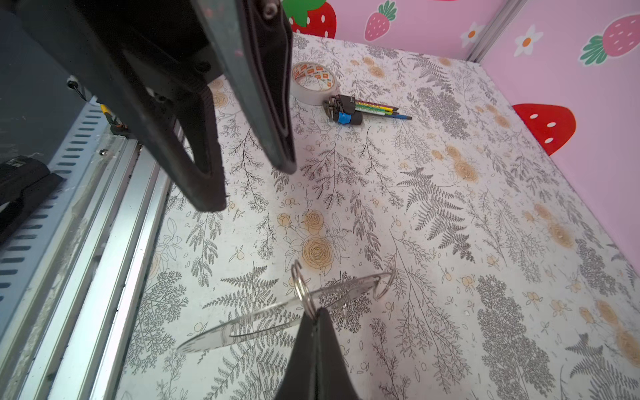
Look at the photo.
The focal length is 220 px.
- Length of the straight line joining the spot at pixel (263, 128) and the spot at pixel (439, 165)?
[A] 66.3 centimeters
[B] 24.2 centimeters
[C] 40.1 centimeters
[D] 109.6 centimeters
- C
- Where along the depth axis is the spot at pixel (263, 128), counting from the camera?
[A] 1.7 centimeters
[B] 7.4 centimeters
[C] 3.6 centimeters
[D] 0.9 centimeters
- B
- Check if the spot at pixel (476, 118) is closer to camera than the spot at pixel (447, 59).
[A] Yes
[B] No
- A
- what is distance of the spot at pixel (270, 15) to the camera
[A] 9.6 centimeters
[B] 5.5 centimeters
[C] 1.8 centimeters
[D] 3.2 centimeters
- A
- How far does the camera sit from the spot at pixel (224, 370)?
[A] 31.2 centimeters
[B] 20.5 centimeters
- B
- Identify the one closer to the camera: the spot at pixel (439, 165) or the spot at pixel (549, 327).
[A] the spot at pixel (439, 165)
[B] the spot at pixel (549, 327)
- B
